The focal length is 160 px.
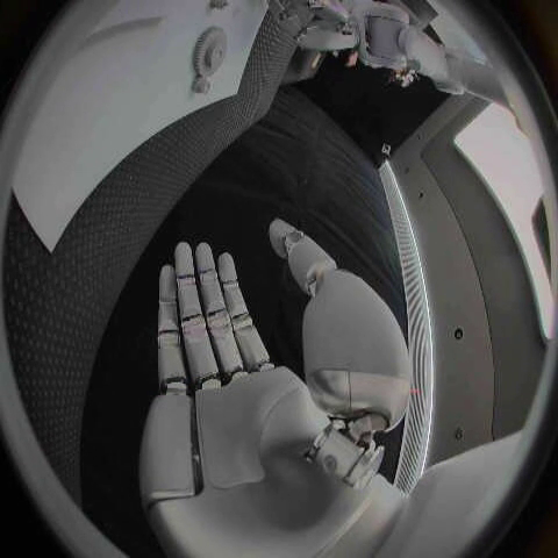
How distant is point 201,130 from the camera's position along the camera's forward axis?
235 millimetres

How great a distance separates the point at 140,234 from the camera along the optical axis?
0.201 metres

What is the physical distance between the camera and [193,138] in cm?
22.5

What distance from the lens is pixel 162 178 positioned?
0.198m

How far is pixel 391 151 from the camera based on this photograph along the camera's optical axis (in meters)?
2.099

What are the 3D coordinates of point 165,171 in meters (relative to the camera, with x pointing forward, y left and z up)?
(0.198, 0.178, 0.140)

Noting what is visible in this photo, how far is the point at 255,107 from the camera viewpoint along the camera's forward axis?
42.6cm

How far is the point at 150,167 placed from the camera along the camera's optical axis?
15.8 cm

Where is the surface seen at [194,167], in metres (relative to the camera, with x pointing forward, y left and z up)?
(0.292, 0.178, 0.198)

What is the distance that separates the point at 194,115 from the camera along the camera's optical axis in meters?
0.187

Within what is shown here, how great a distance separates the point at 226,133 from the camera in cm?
34.5
